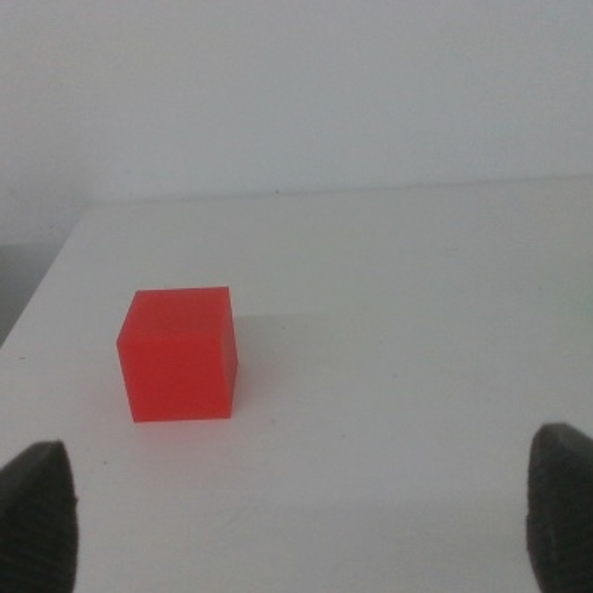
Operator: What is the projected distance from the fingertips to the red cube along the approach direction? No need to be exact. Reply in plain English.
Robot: To be level with the red cube, the gripper must still advance 230 mm.
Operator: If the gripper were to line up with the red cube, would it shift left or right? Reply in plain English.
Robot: Relative to the end effector, the red cube falls on the left.
